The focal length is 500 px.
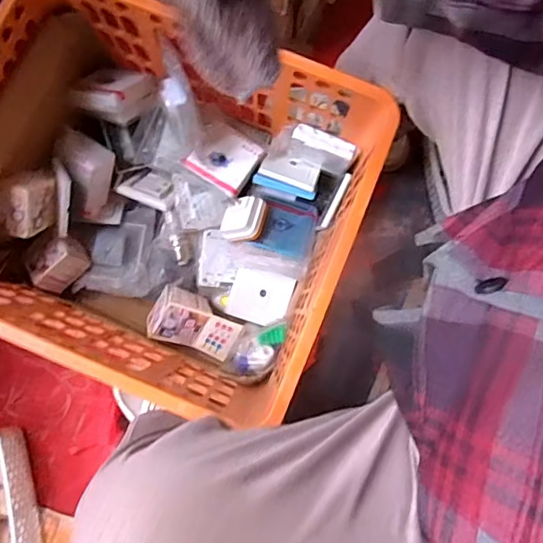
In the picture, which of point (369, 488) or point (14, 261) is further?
point (14, 261)

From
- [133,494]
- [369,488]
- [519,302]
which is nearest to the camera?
[519,302]

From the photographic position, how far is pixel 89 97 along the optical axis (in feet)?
2.26

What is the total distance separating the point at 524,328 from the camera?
0.790ft

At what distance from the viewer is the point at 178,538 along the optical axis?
0.32 meters

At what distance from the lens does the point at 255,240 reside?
29.10 inches

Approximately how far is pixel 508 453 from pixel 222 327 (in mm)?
517

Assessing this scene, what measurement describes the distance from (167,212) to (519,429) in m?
0.60

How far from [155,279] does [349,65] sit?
0.41m

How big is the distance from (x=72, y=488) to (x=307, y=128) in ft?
2.08

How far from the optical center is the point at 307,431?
42.1 cm

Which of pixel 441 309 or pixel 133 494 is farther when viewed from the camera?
pixel 133 494

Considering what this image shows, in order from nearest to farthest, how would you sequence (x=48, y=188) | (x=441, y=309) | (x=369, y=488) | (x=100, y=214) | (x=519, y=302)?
(x=519, y=302), (x=441, y=309), (x=369, y=488), (x=48, y=188), (x=100, y=214)

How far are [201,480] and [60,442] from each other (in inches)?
21.02

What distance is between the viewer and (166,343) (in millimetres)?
724

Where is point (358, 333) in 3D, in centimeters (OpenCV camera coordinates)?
(13.7, 9.5, 81.1)

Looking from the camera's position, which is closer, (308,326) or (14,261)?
(308,326)

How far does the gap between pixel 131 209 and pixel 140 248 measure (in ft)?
0.24

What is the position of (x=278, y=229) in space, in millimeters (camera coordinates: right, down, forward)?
(10, -66, 747)

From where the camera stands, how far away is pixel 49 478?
795 millimetres

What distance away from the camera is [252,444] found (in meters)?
0.39

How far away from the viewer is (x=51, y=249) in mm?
719

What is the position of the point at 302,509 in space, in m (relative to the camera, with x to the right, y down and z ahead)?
(0.021, 0.157, 0.354)
